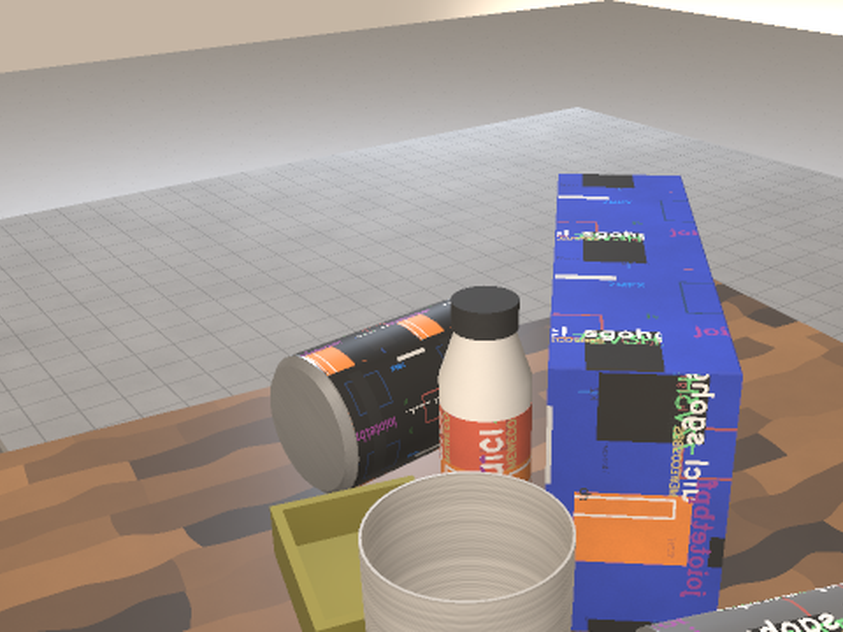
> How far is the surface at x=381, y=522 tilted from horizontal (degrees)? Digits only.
90
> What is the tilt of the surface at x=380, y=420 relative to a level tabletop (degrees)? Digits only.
72
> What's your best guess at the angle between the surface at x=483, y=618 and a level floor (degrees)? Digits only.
90
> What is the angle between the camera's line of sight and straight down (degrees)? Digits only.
66
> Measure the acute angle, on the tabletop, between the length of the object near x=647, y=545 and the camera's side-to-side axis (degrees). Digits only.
82
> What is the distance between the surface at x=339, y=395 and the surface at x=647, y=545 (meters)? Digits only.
0.163
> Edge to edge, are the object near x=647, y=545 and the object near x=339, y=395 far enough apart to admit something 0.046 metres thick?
No.
